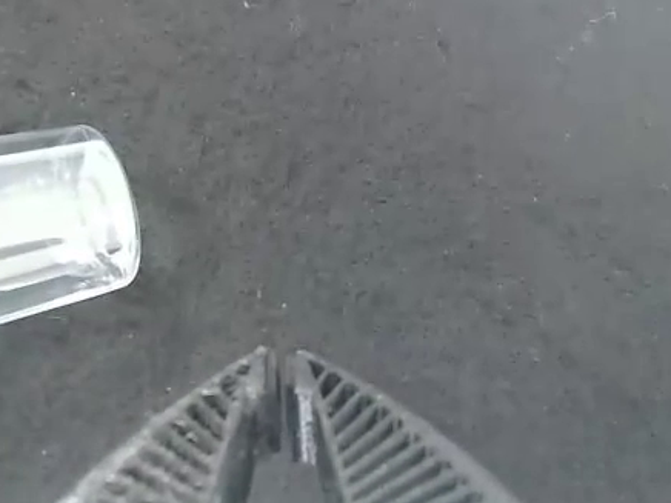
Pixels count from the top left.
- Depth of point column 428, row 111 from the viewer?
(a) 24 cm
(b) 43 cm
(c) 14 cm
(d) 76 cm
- (a) 24 cm
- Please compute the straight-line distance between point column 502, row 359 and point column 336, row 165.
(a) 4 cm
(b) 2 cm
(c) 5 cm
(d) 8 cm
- (d) 8 cm
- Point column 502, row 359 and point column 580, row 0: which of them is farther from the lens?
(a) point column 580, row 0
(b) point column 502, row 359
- (a) point column 580, row 0
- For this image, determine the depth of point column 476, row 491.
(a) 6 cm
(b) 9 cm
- (b) 9 cm
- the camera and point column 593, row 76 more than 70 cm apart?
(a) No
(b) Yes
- (a) No
